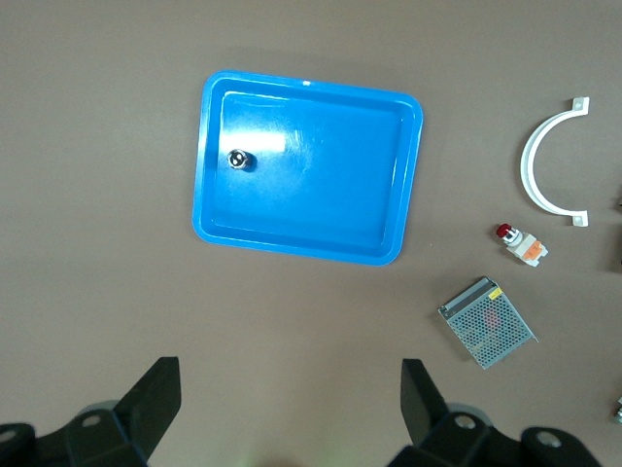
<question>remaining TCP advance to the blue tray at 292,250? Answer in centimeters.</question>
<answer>43.7 cm.</answer>
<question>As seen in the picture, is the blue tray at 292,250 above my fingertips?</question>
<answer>Yes.</answer>
